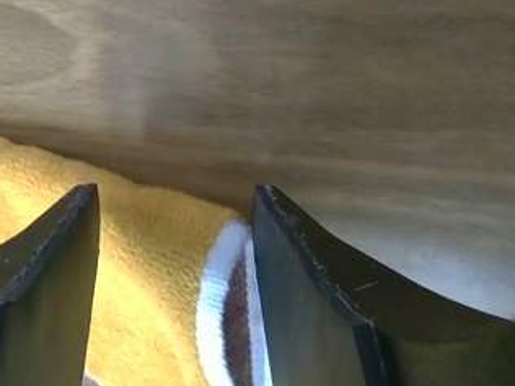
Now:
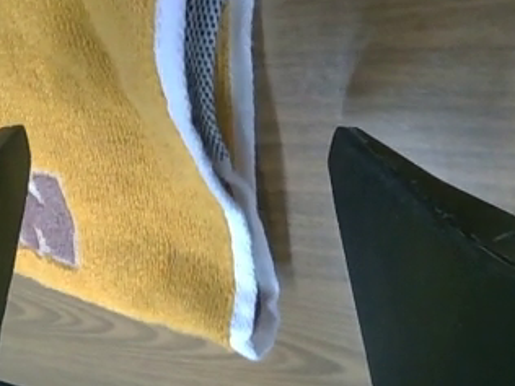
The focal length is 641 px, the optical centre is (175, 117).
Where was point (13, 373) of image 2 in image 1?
out of view
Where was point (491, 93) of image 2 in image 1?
out of view
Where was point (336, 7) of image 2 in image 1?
out of view
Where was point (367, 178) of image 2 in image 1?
on the gripper
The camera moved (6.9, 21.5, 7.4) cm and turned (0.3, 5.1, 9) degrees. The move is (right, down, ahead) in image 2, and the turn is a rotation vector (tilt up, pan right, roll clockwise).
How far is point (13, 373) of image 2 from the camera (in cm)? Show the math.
Match in image 1: out of view, so can't triangulate
Depth: about 28.3 cm
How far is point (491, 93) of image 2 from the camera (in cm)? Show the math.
Match in image 1: out of view, so can't triangulate
Depth: about 14.2 cm
